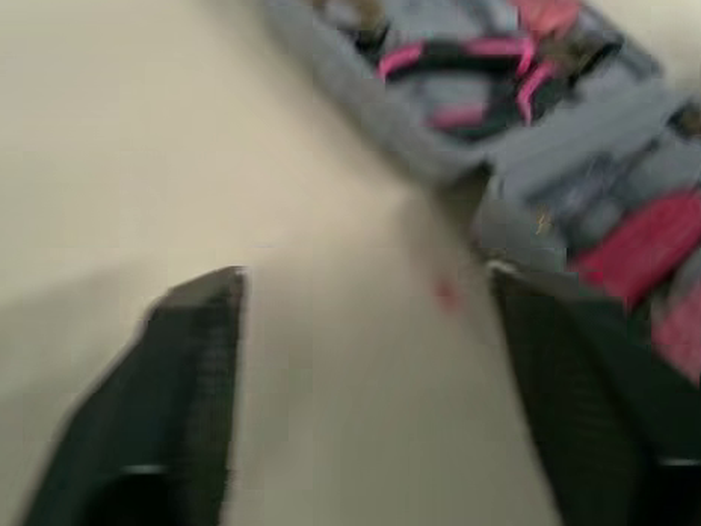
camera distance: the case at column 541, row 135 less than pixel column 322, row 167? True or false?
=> False
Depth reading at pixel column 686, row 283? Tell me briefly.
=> 8.2in, roughly.
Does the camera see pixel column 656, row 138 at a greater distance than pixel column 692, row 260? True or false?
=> True
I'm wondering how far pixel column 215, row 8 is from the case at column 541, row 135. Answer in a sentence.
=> My estimate is 5.2in.
